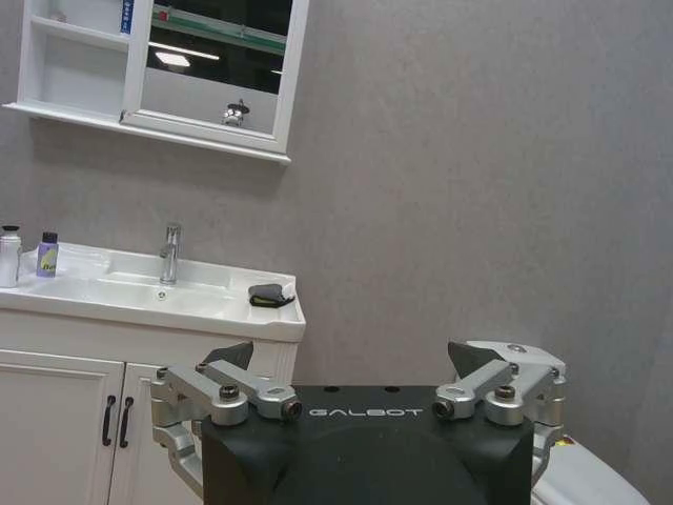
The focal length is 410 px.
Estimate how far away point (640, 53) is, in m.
1.496
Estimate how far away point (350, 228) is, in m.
1.418
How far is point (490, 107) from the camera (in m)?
1.436
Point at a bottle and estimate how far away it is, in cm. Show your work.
Pixel: (47, 249)
Endpoints: (46, 277), (49, 232)
Size in pixels = sqrt((49 - 46)**2 + (277 - 232)**2) = 45 px
True size ~ 12.4 cm
Distance from the camera = focal length * true size / size in pixels = 410 * 12.4 / 45 = 113.0 cm
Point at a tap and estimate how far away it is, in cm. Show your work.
Pixel: (169, 251)
Endpoints: (166, 283), (172, 223)
Size in pixels = sqrt((172 - 166)**2 + (283 - 223)**2) = 60 px
True size ~ 18.9 cm
Distance from the camera = focal length * true size / size in pixels = 410 * 18.9 / 60 = 129.1 cm
